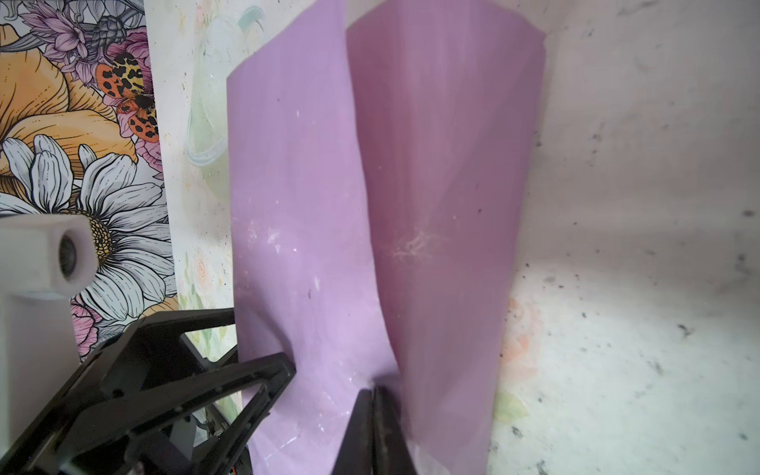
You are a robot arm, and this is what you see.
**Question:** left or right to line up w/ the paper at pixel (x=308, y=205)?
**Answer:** left

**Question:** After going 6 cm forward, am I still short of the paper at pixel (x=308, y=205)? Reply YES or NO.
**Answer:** NO

